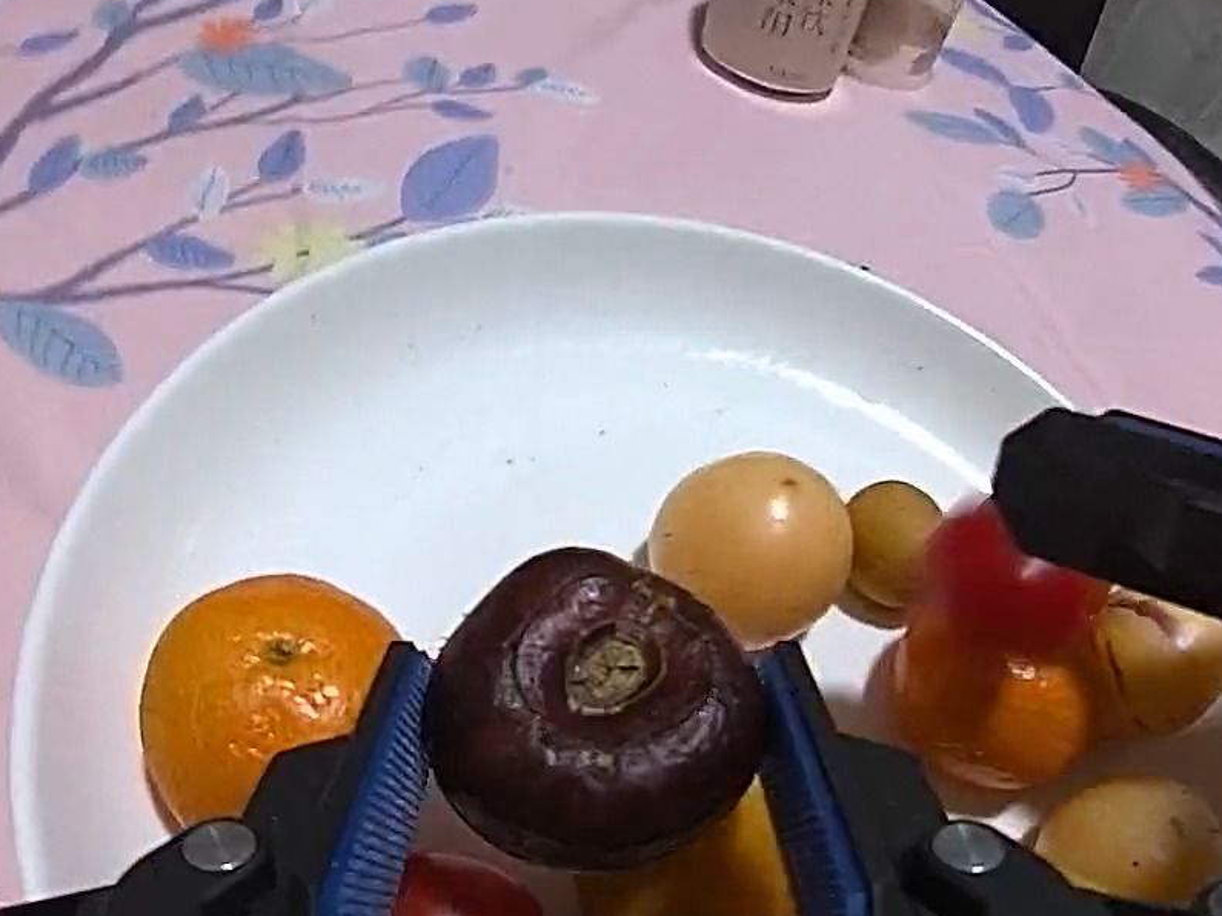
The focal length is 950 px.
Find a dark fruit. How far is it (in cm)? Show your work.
Position in the image: (591, 703)
Edge pixels: (466, 820), (713, 614)
Size in pixels = √((713 - 466)² + (820 - 614)²) = 322 px
Physical size ≈ 4.0 cm
Depth = focal length · physical size / size in pixels = 950 · 4.0 / 322 = 11.8 cm
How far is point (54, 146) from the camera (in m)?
0.275
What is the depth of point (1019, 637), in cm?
15.7
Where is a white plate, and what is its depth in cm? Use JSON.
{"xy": [446, 404], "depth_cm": 21.5}
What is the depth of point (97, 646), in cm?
14.0
